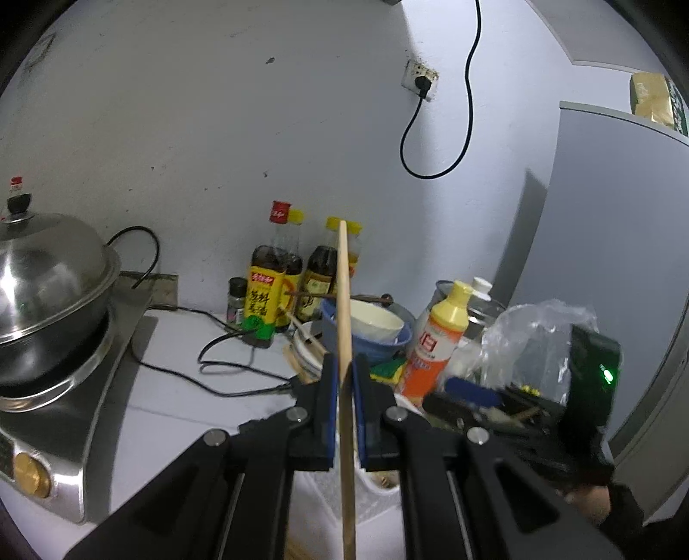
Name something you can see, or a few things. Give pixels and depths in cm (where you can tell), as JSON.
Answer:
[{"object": "induction cooker", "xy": [72, 426]}, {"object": "single wooden chopstick", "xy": [344, 301], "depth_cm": 15.4}, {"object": "lidded wok", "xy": [47, 275]}]

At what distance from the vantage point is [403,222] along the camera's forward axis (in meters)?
0.615

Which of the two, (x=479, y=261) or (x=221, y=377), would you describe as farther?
(x=479, y=261)

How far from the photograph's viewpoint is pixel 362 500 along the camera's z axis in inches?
6.82

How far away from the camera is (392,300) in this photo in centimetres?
57.0

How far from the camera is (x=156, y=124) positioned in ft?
1.057

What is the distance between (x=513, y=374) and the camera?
0.236 meters

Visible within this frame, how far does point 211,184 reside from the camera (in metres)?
0.423

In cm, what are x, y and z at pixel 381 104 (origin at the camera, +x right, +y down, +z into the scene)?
(8.8, -40.9, 46.3)

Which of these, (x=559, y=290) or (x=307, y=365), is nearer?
(x=307, y=365)

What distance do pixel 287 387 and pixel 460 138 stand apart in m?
0.708

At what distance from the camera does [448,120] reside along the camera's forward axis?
529 mm

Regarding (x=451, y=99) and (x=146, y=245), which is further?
(x=451, y=99)

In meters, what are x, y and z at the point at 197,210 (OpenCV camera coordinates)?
(-0.275, -0.158, 0.434)

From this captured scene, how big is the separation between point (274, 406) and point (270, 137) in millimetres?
468

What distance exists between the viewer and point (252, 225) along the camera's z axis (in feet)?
1.607

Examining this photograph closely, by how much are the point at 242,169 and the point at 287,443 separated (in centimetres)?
49.0

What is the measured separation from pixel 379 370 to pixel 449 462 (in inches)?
13.24
